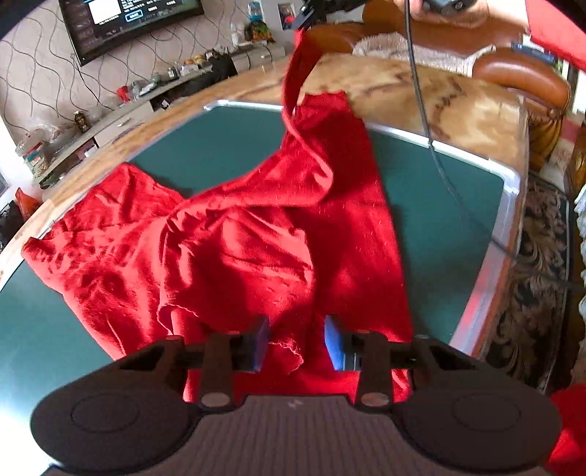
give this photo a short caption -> crumpled cloth being lifted off a table
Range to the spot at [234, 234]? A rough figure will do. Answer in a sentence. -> The camera is separated from the spot at [234, 234] by 23 cm.
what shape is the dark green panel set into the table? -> it looks like a rectangle with a pale border around it.
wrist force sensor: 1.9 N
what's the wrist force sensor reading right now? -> 1.9 N
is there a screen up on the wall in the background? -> yes, at the top left
